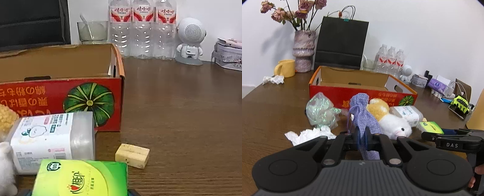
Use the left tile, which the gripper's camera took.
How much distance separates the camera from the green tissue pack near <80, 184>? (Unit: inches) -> 5.1 in.
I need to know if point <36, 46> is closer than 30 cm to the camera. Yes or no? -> No.
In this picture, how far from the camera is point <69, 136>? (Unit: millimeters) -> 195 mm.
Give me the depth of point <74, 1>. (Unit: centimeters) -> 64.3 cm.
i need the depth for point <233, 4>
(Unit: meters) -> 0.641 m.
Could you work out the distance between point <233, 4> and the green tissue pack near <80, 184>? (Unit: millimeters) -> 736 mm.
